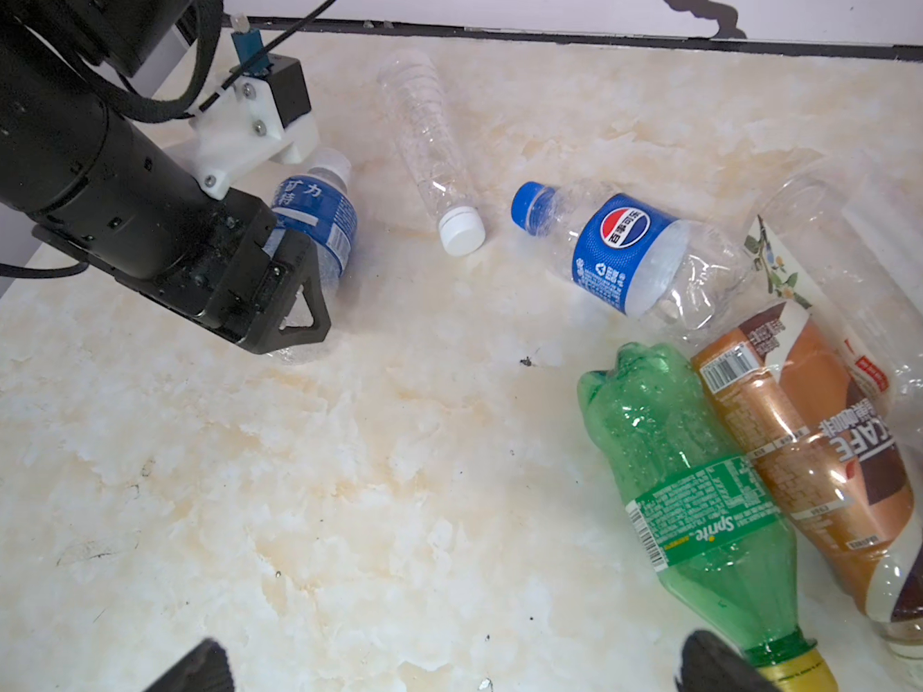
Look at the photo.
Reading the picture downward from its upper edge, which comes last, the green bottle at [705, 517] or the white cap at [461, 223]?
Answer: the green bottle
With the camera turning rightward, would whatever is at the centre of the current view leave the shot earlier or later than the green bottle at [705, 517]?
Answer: earlier
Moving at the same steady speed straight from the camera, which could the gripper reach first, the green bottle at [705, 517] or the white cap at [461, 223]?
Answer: the green bottle
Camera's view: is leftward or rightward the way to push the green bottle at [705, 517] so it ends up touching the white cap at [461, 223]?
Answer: leftward
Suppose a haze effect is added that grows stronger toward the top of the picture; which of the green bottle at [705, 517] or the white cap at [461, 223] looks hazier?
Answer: the white cap
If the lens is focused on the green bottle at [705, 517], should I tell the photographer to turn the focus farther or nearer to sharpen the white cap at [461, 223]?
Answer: farther
